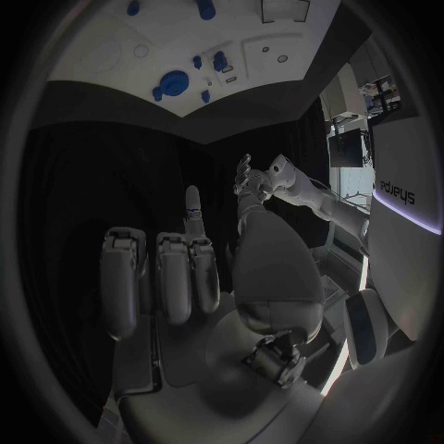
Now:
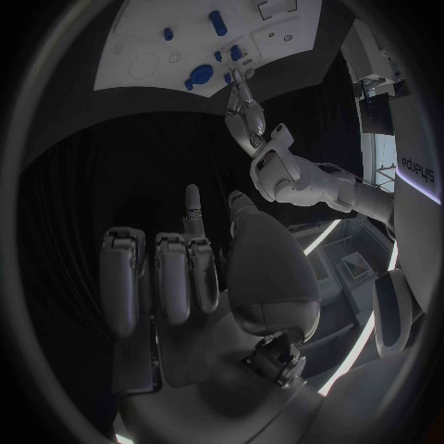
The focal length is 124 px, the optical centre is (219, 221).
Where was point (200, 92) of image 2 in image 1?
[171, 108]
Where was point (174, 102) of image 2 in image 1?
[139, 114]
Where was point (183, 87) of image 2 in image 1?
[150, 96]
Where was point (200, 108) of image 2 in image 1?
[170, 129]
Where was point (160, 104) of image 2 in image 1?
[122, 113]
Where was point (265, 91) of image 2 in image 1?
[244, 120]
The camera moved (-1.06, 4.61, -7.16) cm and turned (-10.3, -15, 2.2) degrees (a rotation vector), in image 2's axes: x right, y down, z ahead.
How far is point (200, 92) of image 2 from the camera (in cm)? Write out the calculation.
Match in image 1: (171, 108)
Lens distortion: too large to triangulate
Depth: about 32.9 cm
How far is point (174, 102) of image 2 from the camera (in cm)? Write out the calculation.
Match in image 1: (139, 114)
Lens distortion: too large to triangulate
Depth: about 32.1 cm
